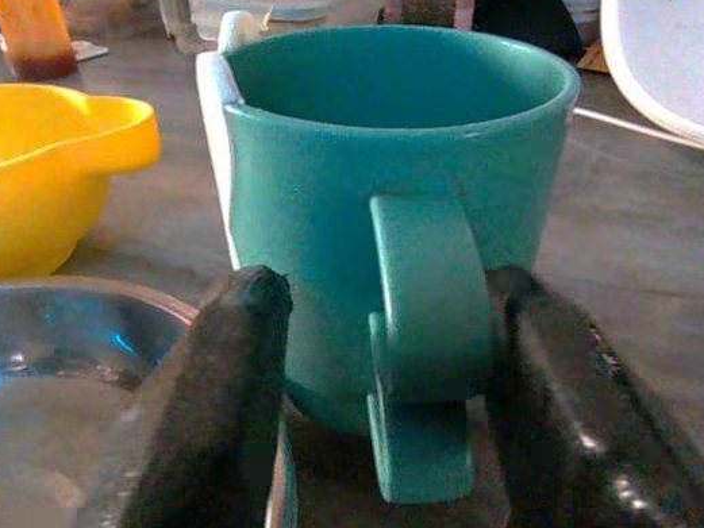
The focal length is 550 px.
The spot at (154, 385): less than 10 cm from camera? yes
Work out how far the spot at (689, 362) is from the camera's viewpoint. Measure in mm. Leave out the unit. 169
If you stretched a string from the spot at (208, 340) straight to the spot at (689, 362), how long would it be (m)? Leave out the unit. 0.16
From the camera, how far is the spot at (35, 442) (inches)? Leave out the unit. 6
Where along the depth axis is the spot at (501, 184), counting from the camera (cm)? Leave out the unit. 11
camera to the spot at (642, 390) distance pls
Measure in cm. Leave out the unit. 6
